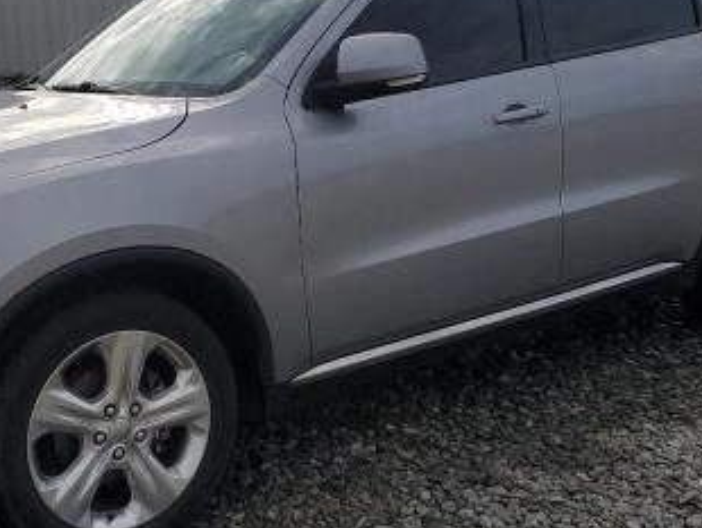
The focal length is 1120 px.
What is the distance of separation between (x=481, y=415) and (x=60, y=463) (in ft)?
5.79

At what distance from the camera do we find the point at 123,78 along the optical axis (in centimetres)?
386

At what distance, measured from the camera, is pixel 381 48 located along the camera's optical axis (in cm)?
332

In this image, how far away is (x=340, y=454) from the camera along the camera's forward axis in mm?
3918

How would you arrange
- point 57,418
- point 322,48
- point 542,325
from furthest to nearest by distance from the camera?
point 542,325 → point 322,48 → point 57,418

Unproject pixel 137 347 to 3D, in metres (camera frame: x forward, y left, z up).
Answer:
(3.02, 0.58, -0.23)

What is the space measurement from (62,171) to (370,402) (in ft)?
6.01

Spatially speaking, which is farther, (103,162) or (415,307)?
(415,307)

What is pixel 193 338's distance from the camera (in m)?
3.13

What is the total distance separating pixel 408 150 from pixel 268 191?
554mm

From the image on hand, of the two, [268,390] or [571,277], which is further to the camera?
[571,277]

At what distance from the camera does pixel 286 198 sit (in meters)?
3.29

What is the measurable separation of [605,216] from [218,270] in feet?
5.53

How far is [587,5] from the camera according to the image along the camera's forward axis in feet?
14.0

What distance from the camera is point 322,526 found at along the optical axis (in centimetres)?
341

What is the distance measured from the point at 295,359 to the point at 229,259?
42 cm

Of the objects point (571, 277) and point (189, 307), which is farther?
point (571, 277)

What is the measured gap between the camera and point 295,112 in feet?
11.1

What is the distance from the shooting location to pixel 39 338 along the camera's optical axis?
9.30ft

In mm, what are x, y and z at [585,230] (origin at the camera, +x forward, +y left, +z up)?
(4137, -839, 123)

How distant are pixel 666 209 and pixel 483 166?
3.28 ft

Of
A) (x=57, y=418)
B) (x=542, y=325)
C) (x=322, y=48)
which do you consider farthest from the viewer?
(x=542, y=325)

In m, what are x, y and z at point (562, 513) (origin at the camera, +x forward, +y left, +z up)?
(3.48, -0.64, -0.76)
